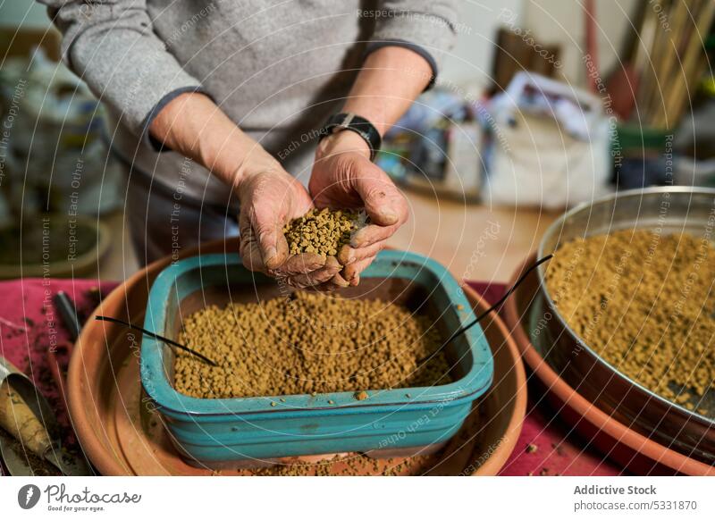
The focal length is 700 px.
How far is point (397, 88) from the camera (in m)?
0.775
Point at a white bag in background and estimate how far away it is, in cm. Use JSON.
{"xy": [546, 145], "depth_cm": 178.6}
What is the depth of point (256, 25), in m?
0.737
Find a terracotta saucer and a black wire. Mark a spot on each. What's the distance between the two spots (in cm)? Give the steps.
Terracotta saucer: pixel (153, 451), depth ≈ 64.2 cm
Black wire: pixel (157, 338), depth ≈ 61.6 cm
Offset across the image ≈ 10.8 cm
Depth offset = 64.2 - 61.6 = 2.6 cm
Total distance = √(offset across the image² + depth offset²) = √(10.8² + 2.6²) = 11.1 cm
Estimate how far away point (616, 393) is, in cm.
63.2
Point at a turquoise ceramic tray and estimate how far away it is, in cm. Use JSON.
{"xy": [315, 412], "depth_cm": 58.3}
